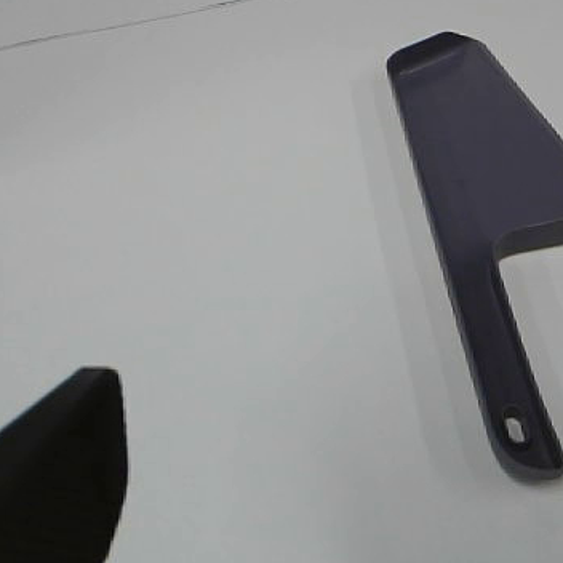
Q: From the tips of the fingers, how far forward along the approach axis is the grey dustpan located at (503, 168) (millimetres)? A rough figure will do.
A: around 359 millimeters
Q: From the jaws, how far left or right is the grey dustpan located at (503, 168) (millimetres)? A rough figure will do.
A: right: 102 millimeters
